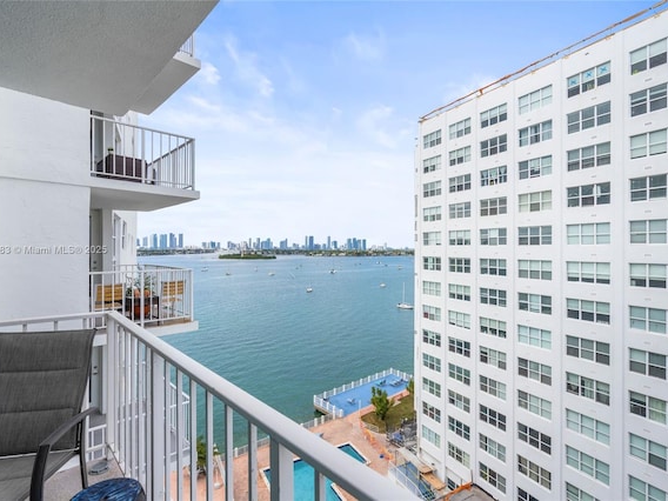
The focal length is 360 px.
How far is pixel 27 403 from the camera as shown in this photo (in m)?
1.92

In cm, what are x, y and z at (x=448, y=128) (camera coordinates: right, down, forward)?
(629, -667, 1978)

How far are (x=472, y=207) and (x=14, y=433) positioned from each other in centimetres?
1935

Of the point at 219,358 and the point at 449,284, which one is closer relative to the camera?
the point at 449,284

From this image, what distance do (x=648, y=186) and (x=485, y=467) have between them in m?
13.6

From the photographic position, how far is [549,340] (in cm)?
1573

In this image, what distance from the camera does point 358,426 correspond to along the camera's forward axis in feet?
61.7

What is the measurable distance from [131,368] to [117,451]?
75 cm

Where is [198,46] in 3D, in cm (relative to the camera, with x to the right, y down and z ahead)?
(-182, -273, 482)

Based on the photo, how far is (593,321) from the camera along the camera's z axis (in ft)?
47.9

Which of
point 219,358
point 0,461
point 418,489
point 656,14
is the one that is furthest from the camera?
point 219,358

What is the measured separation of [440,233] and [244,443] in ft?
48.3

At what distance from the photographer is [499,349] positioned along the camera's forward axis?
17416mm

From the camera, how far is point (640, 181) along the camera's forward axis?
44.3ft

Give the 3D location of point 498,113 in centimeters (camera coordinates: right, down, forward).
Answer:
(803, -671, 1768)

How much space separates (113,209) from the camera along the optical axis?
650 centimetres

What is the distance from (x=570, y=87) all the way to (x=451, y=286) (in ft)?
34.6

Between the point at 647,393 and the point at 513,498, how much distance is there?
272 inches

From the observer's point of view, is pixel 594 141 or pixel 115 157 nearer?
pixel 115 157

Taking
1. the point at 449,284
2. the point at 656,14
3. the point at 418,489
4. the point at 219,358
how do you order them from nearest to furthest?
1. the point at 656,14
2. the point at 418,489
3. the point at 449,284
4. the point at 219,358

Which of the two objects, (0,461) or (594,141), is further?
(594,141)

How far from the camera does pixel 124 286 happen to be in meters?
5.02

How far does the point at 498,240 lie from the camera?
17.8 metres
